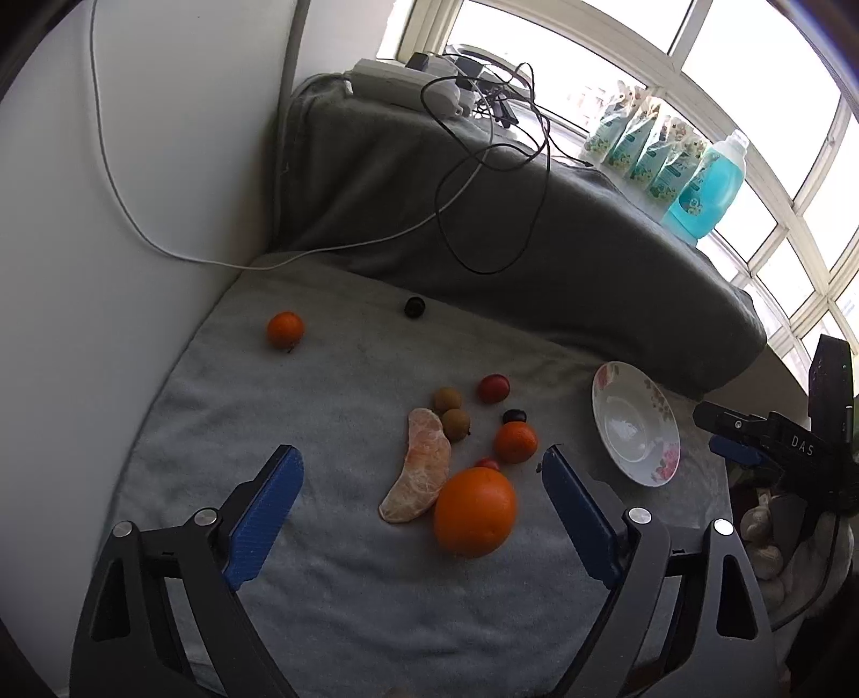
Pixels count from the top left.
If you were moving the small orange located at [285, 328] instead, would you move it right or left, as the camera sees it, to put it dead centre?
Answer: right
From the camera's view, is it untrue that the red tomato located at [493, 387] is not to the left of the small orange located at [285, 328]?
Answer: no
